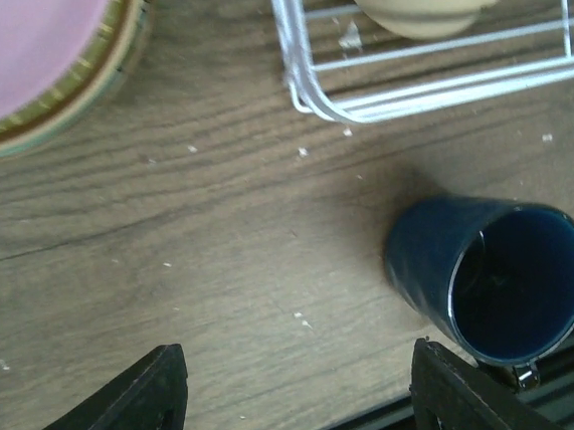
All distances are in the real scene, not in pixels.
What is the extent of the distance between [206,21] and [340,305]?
201mm

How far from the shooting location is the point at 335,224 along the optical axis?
26.5cm

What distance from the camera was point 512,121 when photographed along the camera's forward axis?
0.282 metres

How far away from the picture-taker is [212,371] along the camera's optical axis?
0.262 metres

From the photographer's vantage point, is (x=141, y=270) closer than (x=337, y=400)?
Yes

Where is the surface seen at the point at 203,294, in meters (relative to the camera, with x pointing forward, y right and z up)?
(0.254, -0.054, -0.051)

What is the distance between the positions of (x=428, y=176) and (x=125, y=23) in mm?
206

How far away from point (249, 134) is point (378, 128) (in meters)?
0.086

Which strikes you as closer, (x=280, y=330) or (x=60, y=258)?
(x=60, y=258)

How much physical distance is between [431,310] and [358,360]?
0.091 m

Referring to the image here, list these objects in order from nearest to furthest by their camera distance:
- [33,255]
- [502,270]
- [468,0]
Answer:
1. [468,0]
2. [33,255]
3. [502,270]

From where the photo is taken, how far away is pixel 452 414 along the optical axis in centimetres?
7.0

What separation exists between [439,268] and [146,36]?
208 millimetres

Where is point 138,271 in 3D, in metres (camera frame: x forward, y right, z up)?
(0.244, -0.092, -0.035)

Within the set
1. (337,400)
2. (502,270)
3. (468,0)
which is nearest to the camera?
(468,0)

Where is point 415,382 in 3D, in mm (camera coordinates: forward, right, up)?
(92, 31, -40)

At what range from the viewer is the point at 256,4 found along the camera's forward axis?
0.237 metres

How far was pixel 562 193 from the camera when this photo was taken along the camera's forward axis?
0.981 feet

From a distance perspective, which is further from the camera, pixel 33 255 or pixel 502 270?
pixel 502 270

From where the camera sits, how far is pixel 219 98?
9.45 inches

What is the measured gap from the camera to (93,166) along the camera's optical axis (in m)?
0.231

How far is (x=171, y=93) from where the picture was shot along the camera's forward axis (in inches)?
9.23

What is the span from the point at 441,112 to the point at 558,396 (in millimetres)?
263
